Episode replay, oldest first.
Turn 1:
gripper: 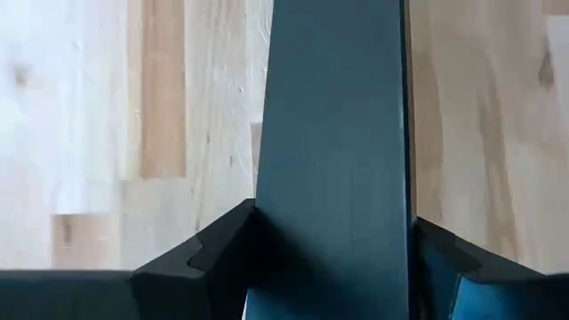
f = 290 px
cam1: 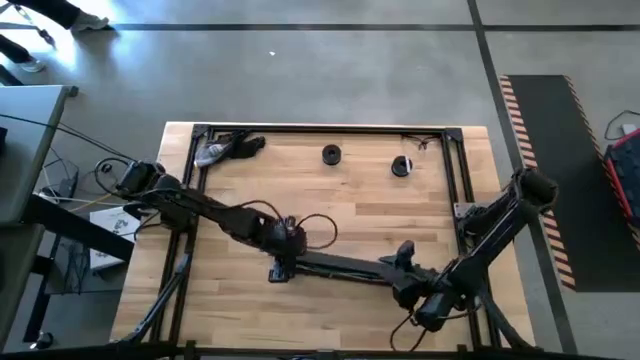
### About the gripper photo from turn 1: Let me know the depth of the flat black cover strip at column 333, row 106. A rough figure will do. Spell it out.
ninety-one millimetres

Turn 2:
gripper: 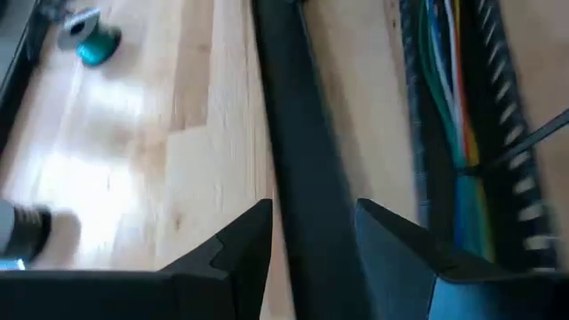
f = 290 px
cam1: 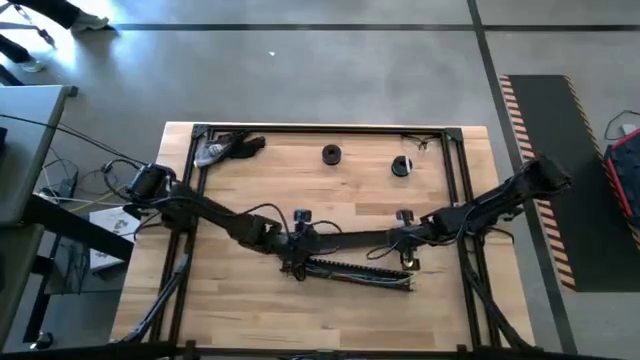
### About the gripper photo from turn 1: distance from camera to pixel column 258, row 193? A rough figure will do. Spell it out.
ninety-four millimetres

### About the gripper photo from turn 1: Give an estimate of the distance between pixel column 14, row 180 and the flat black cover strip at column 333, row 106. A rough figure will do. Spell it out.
two hundred nineteen millimetres

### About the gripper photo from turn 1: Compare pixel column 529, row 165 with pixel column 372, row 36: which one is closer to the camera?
pixel column 372, row 36

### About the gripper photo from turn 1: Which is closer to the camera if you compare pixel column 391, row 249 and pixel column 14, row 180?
pixel column 391, row 249

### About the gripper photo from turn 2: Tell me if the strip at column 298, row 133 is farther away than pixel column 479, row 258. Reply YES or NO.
YES

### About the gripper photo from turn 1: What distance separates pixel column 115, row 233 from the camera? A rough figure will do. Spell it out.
one hundred eighty-seven millimetres

